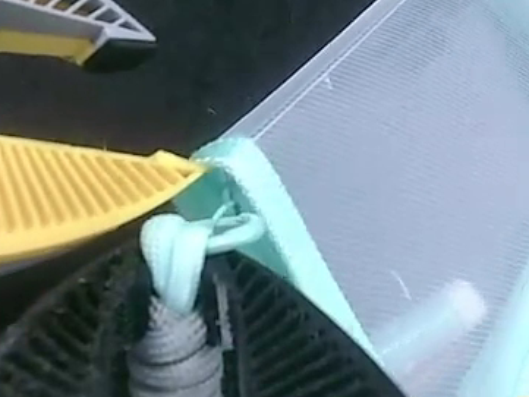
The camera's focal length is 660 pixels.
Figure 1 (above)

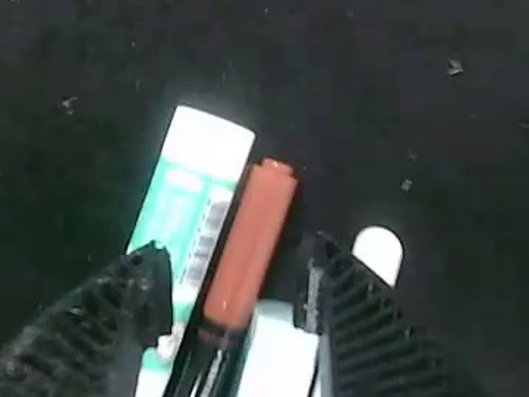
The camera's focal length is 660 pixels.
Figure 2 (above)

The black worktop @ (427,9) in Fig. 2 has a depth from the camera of 16.9 centimetres.
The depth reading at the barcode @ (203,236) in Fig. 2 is 15.5 centimetres.
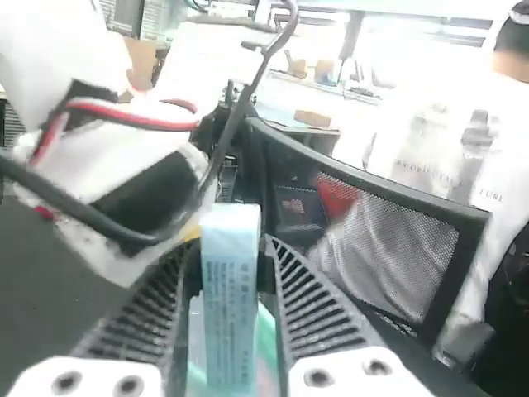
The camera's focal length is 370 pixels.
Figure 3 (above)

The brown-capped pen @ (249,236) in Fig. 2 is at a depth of 16.2 centimetres.
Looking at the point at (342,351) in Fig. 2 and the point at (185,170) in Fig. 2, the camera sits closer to the point at (342,351) in Fig. 2.
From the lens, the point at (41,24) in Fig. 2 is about 16.1 centimetres away.
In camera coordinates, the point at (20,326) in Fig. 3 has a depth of 35.9 centimetres.
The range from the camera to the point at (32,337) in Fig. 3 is 34.9 centimetres.
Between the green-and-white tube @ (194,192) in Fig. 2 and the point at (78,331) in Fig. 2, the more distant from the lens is the green-and-white tube @ (194,192) in Fig. 2.
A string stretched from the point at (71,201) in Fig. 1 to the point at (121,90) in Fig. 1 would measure 13.5 centimetres.
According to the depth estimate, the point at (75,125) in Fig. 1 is 24.2 centimetres from the camera.
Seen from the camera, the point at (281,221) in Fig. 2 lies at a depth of 16.4 centimetres.
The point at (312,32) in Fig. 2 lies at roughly 16.7 centimetres from the camera.
